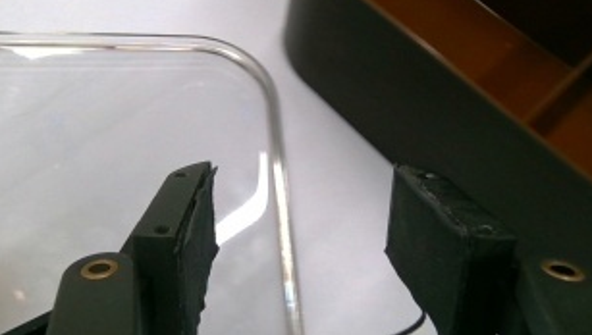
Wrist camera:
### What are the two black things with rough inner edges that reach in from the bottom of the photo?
They are the fingers of the gripper that the camera is mounted on.

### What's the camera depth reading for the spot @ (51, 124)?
Approximately 17.8 centimetres.

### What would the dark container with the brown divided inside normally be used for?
Storing and sorting small items

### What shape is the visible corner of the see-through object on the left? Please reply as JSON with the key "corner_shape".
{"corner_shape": "rounded"}

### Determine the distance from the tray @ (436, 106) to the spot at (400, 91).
Close to 1.6 centimetres.

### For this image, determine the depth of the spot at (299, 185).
About 18.3 centimetres.

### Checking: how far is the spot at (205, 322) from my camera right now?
15.1 centimetres or so.

